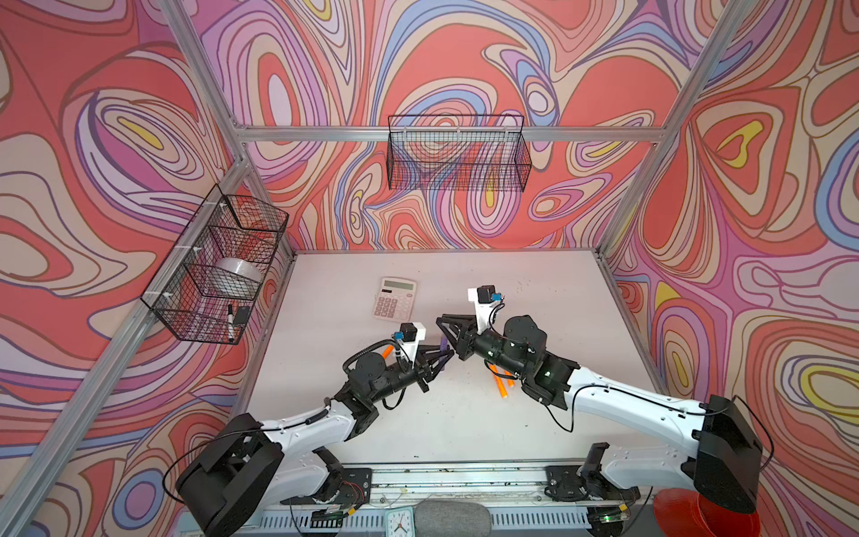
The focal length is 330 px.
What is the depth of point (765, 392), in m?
0.661
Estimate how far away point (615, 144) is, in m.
0.992
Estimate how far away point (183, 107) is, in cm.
75.2
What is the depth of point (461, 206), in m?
1.145
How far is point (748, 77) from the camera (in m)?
0.712
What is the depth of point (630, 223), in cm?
113.5
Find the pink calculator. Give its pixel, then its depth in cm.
(393, 301), 106.3 cm
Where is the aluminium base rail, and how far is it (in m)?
(505, 484), 0.760 m
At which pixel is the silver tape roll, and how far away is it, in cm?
(246, 270), 74.6 cm
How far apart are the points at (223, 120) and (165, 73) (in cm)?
16.2
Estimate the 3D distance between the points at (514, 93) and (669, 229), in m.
0.576
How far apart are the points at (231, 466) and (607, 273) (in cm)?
126.6
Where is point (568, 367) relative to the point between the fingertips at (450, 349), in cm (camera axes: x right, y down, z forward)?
19.7, -0.4, -17.4
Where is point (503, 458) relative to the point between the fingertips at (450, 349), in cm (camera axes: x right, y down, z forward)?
13.1, 27.2, 4.8
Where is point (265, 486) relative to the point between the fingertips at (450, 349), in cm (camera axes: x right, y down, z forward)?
-26.4, 12.0, -31.0
